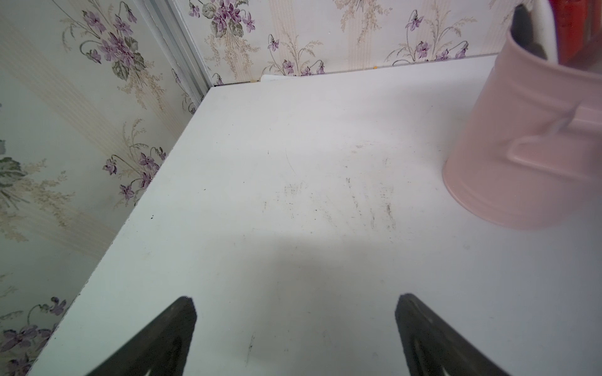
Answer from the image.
Could you estimate how far the point at (x=483, y=233) is from the camera? 17.1 cm
From the point at (x=324, y=30), how far is the point at (x=535, y=19)? 29.2 cm
the depth at the point at (x=293, y=117)? 32.0 cm
Need depth of the point at (x=377, y=326) from the camera. 14.9 cm
distance camera the point at (x=388, y=130) 26.2 cm
